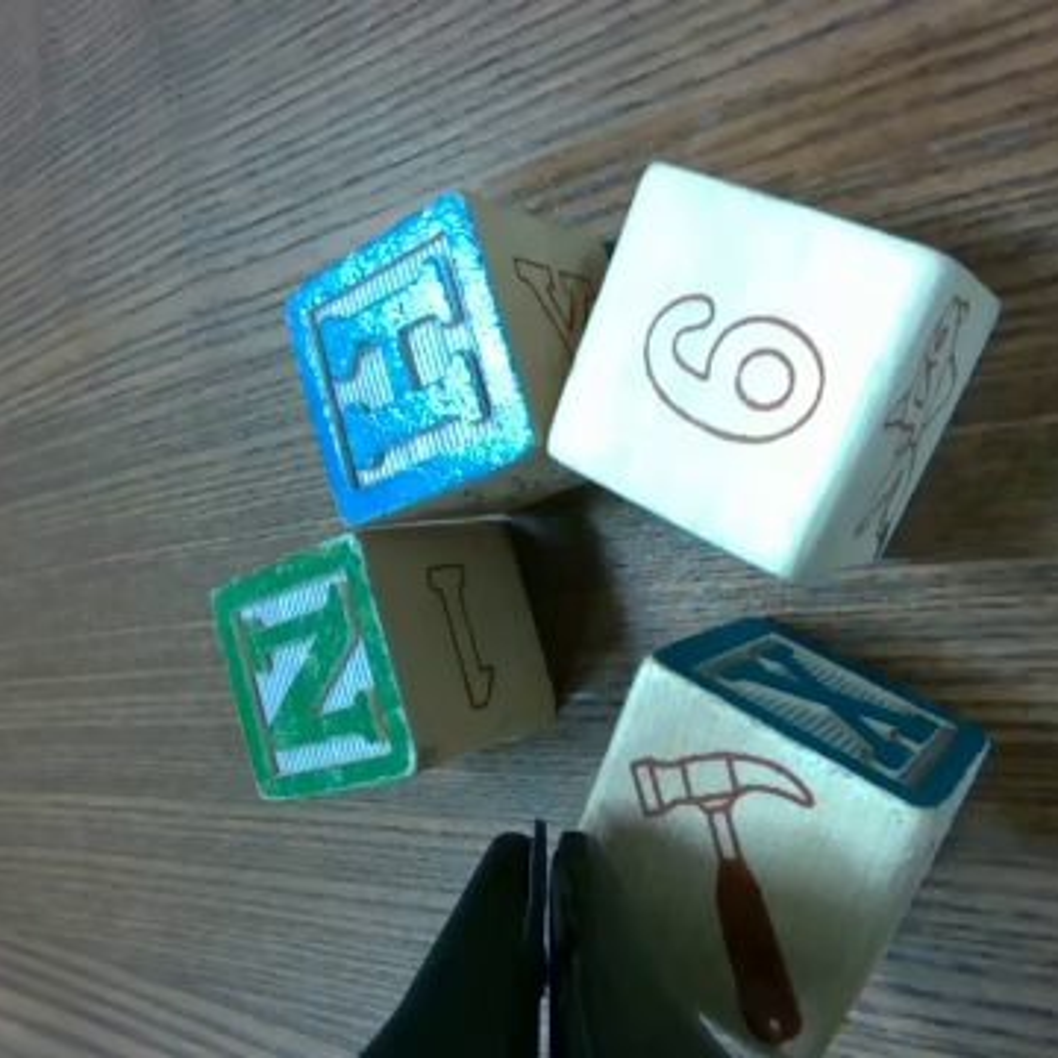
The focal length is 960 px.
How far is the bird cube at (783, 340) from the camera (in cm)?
8.1
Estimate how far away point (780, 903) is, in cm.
8.6
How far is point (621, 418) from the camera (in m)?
0.091
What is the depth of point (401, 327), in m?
0.106
